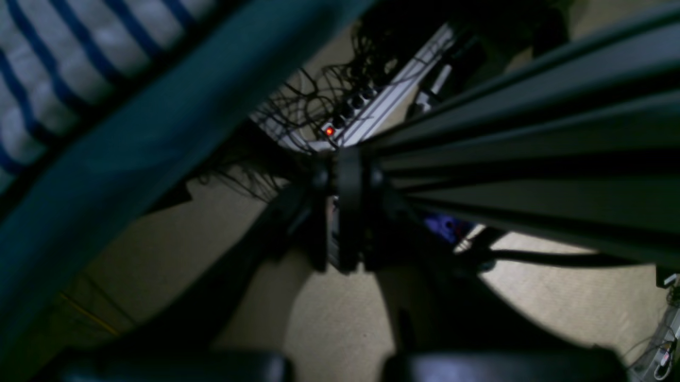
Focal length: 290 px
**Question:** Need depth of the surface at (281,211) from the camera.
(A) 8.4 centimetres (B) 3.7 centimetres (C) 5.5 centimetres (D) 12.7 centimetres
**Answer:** (A)

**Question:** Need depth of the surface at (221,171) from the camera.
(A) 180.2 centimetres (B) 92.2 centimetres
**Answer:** (B)

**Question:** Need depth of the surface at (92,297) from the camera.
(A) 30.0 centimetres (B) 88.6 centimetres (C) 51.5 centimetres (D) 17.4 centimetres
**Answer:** (B)

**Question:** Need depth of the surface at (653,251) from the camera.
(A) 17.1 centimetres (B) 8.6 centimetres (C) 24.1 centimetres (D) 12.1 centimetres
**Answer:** (B)

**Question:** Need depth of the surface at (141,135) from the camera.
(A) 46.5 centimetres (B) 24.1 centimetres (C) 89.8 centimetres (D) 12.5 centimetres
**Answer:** (D)

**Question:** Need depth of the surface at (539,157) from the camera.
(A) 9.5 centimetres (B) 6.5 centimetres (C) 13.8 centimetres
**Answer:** (A)

